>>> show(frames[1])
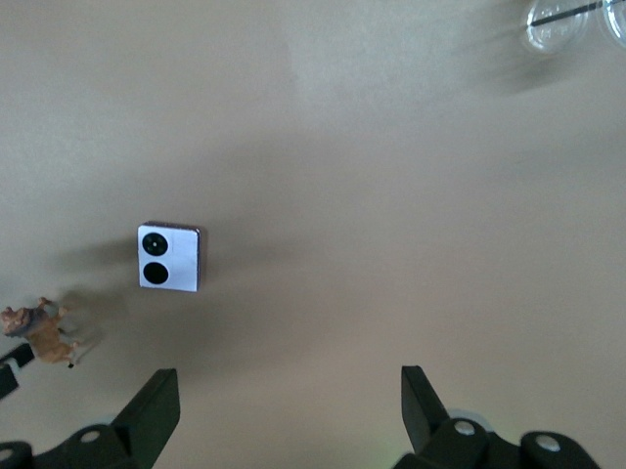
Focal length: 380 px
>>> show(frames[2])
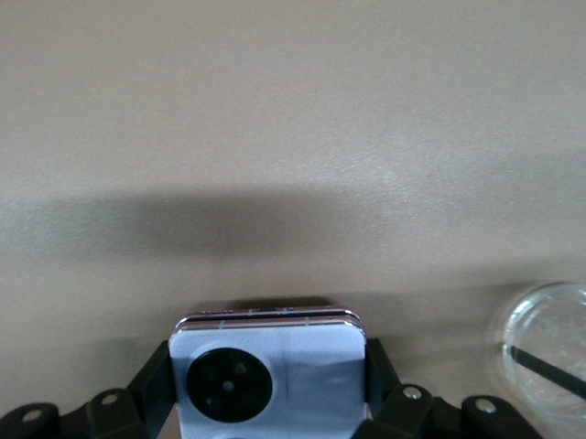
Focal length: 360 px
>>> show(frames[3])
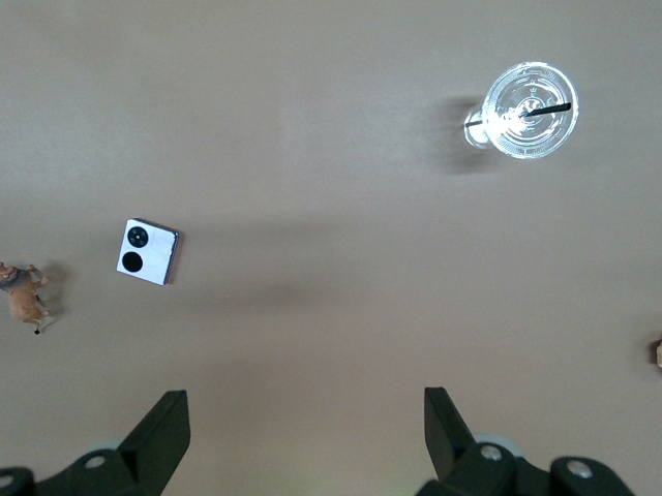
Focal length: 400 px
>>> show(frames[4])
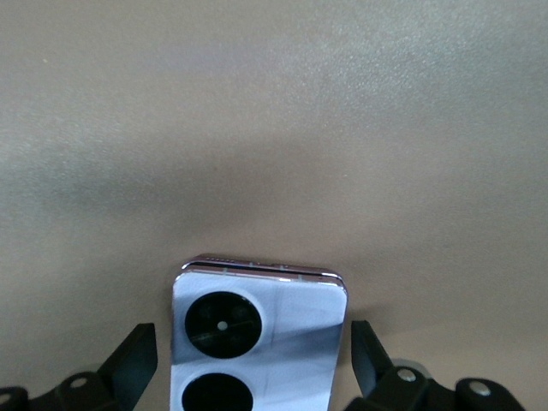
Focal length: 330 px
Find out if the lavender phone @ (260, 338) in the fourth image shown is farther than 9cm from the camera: Yes.
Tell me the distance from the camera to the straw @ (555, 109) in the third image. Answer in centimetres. Its depth is about 37.8cm.
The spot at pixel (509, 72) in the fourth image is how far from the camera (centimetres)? I'd estimate 13.4cm.
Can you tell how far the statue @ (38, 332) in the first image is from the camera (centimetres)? Maybe 47.6cm.
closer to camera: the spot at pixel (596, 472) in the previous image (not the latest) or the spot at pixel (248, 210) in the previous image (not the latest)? The spot at pixel (596, 472) in the previous image (not the latest) is nearer the lens.
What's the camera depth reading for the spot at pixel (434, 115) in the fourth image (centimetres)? Approximately 13.7cm.
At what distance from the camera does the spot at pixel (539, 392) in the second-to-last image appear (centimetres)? Estimated at 61.7cm.
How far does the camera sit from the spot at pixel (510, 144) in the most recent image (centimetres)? I'd say 14.1cm.
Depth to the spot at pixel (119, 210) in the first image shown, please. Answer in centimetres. About 47.3cm from the camera.
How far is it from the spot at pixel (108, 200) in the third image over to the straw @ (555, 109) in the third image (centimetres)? roughly 59.5cm
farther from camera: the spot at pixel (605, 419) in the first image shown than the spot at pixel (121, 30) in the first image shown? Yes.
